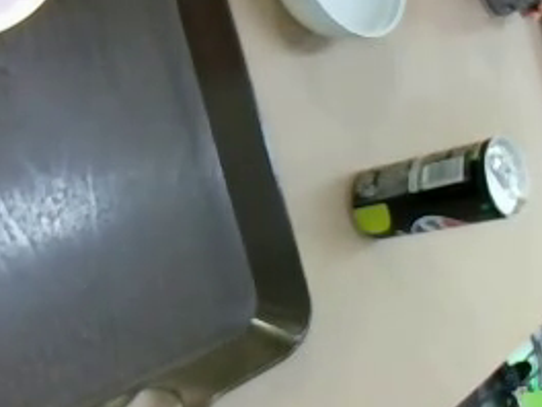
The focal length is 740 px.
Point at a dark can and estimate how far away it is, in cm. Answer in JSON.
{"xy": [469, 183], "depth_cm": 43.6}
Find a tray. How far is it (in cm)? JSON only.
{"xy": [3, 239], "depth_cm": 35.8}
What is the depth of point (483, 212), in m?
0.446
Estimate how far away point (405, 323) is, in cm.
56.6
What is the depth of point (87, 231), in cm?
39.3
